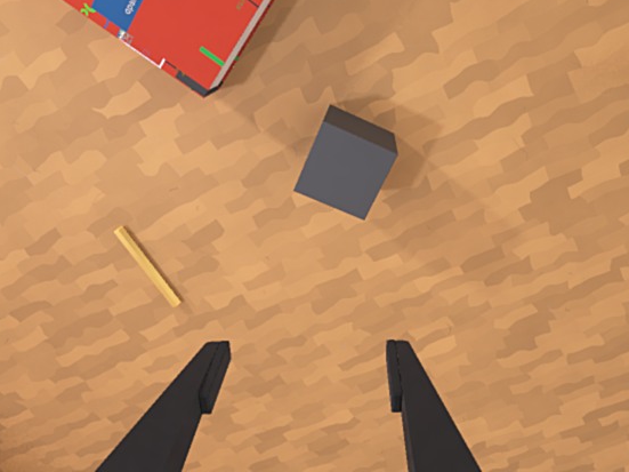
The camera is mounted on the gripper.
- Tell me the sideways offset of the driver bit relative to the end effector.
- Looks like 15.3cm to the left.
- State the lateral offset of the spot at column 363, row 439 with respect to the gripper tips.
- Probably 1.9cm to the right.
- Compute the lateral displacement of the block from the center of the fingertips.
- Roughly 0.8cm to the right for the block.
- right of the claw: the spot at column 384, row 302?
- yes
